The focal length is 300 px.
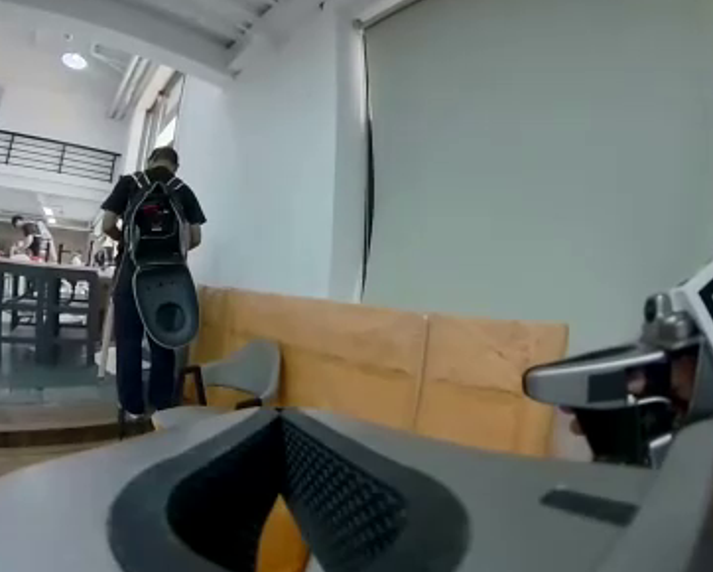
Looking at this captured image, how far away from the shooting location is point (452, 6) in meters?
1.11

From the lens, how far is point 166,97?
4072 mm

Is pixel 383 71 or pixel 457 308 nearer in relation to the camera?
pixel 457 308

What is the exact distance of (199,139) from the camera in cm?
214.2

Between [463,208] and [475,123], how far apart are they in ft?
1.17

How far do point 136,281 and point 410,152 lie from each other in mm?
1492

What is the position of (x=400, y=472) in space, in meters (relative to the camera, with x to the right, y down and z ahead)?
(0.015, 0.052, 0.080)

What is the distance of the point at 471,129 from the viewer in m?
1.15

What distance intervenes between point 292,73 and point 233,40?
0.89 metres

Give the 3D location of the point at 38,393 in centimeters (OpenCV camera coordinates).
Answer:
(-180.6, 72.2, 107.7)

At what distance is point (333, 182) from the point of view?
127.1cm

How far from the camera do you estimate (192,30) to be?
1.50m

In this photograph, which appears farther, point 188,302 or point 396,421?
point 188,302

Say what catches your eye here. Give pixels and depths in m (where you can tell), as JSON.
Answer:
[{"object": "orange pillow", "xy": [280, 557]}, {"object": "backpack", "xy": [158, 271], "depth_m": 1.305}]

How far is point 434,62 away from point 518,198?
2.473 feet

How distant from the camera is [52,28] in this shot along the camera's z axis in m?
0.81

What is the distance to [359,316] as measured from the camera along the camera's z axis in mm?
1138

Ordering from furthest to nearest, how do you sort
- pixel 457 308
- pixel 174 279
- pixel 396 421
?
1. pixel 174 279
2. pixel 457 308
3. pixel 396 421
